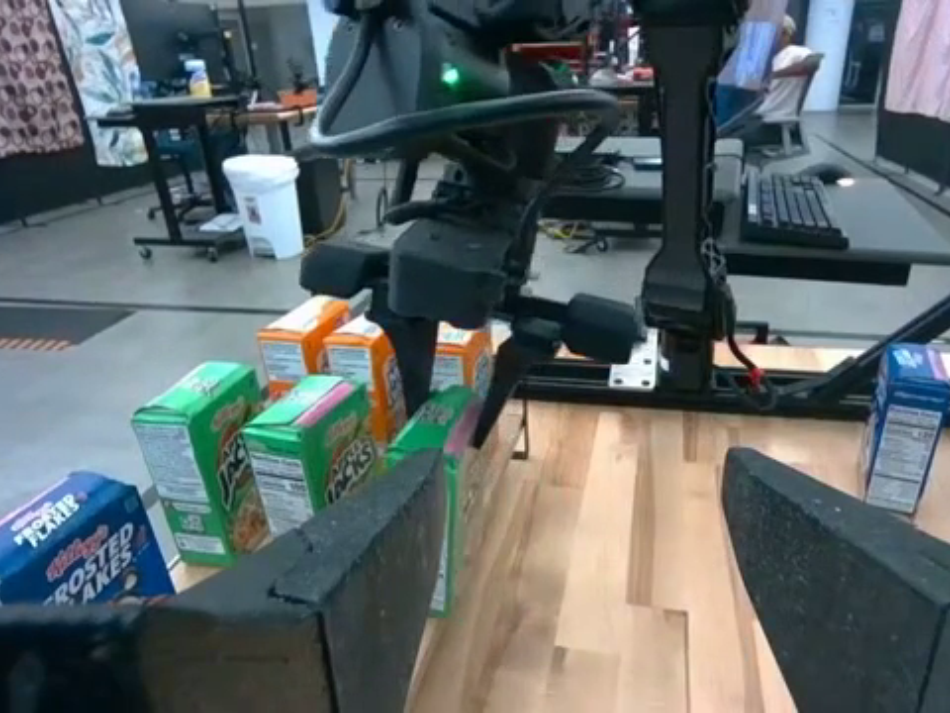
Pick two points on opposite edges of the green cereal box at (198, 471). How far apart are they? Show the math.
True size ≈ 13.0 cm
Edges: (193, 371), (204, 563)
Size in the image = √((204 − 193)² + (563 − 371)²) = 192 px
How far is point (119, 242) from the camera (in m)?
4.55
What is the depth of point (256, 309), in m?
3.36
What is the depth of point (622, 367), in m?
0.74
